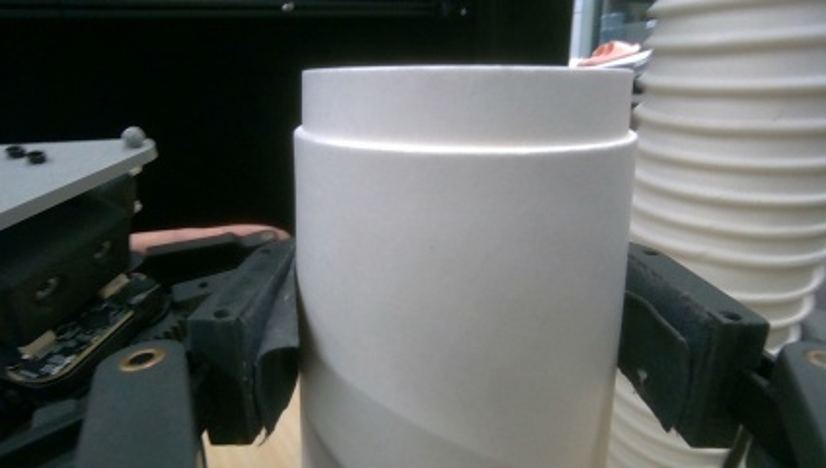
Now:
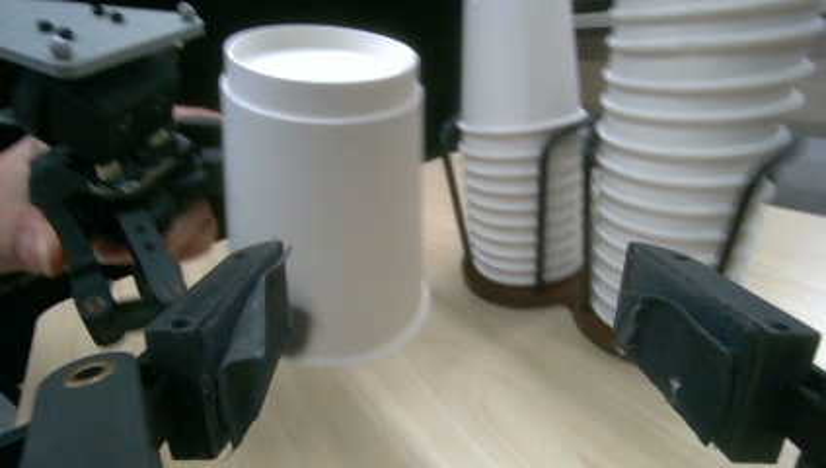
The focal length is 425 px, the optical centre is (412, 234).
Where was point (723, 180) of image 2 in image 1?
hidden
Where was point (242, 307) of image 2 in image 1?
on the gripper
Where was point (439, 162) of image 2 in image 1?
hidden
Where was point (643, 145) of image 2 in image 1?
hidden
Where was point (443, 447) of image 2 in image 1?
out of view
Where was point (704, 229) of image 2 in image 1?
hidden
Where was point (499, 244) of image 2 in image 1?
hidden
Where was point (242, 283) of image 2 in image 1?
on the gripper
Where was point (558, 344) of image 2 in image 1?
out of view
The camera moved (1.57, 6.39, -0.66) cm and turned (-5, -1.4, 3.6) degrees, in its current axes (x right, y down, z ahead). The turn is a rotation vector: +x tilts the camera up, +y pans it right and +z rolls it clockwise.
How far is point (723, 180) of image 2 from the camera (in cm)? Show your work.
In image 1: hidden, so can't triangulate
Depth ≈ 19.5 cm
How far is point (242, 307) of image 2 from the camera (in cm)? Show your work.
In image 1: it moves with the camera, so can't triangulate
Depth ≈ 7.4 cm
